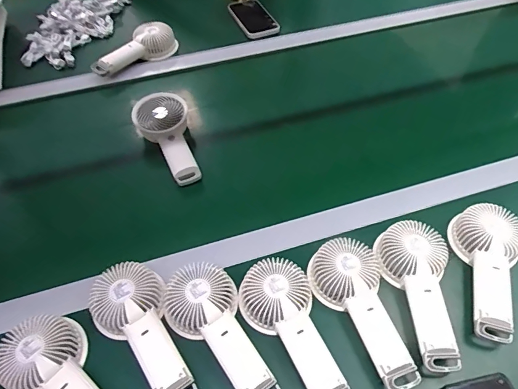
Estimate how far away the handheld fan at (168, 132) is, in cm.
62.3
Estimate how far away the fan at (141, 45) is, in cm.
75.3
